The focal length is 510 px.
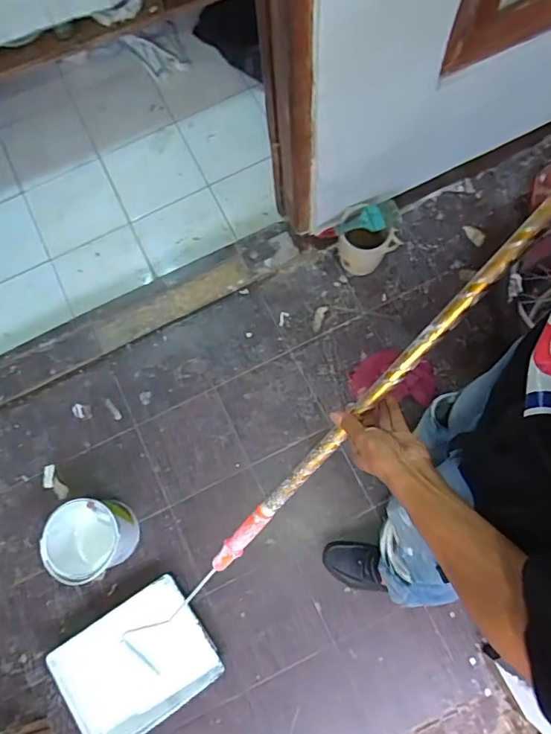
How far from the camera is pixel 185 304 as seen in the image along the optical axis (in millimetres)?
1551

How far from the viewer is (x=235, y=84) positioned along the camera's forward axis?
1.86 meters

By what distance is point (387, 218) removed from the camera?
4.505 feet

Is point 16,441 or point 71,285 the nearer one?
point 16,441

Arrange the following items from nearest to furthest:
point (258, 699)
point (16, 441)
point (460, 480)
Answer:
point (460, 480) < point (258, 699) < point (16, 441)

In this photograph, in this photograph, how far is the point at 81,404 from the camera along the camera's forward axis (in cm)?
150.2

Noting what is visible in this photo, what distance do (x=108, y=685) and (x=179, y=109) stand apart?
1.84 metres

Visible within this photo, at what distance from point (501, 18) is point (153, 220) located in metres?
1.17

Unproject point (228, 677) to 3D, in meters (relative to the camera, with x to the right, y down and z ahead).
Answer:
(-0.121, 0.797, 1.298)

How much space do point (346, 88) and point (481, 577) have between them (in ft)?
3.03

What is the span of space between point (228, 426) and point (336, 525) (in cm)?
40.7

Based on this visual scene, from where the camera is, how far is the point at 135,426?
4.830 ft

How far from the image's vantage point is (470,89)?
3.874ft

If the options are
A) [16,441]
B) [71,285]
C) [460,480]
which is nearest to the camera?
[460,480]

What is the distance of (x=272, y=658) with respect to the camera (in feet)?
4.28

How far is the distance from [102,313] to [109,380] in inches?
8.31

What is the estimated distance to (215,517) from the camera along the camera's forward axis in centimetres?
139.5

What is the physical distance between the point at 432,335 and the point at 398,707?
1108 millimetres

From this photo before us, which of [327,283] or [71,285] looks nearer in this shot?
[327,283]

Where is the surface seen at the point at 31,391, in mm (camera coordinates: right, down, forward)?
(-731, 75, 1515)

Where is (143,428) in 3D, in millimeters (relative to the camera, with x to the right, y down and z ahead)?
(-384, 179, 1468)

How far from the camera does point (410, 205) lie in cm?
157.4

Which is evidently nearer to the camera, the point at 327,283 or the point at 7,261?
the point at 327,283
